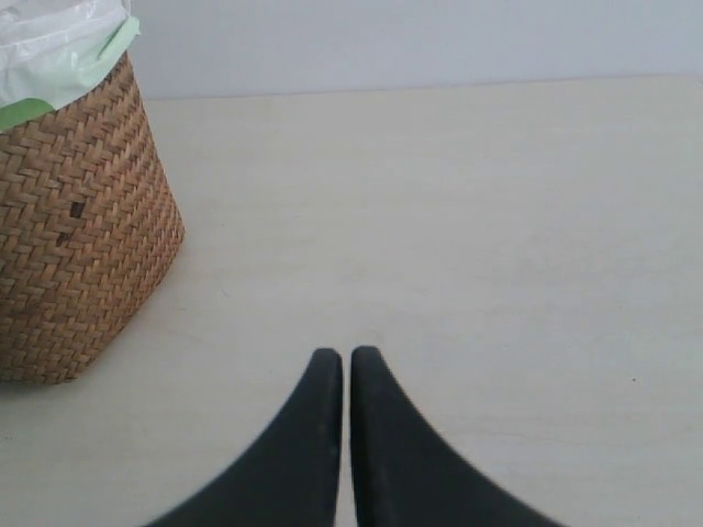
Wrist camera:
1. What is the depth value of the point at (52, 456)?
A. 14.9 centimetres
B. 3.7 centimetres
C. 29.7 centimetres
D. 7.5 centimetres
C
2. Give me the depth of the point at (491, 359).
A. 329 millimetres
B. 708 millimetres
A
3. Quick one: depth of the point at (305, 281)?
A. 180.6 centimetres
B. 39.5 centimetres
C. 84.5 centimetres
B
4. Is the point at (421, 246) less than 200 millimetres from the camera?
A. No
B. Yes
A
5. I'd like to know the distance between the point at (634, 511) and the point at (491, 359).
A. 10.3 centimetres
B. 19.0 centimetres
A
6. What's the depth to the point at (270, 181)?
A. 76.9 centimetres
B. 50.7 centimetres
B
